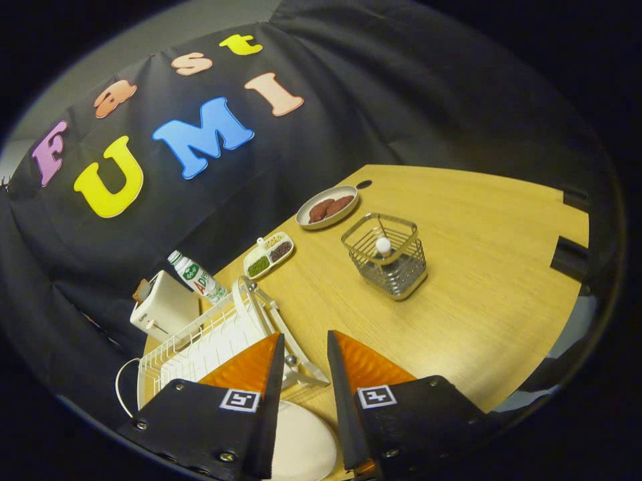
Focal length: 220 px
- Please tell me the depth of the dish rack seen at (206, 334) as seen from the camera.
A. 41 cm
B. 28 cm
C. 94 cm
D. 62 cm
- A. 41 cm
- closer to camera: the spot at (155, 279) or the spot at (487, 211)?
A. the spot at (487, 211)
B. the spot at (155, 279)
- A. the spot at (487, 211)
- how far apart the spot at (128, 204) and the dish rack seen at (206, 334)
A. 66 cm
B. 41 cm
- A. 66 cm
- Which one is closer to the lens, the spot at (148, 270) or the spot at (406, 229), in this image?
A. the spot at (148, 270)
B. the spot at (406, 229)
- B. the spot at (406, 229)
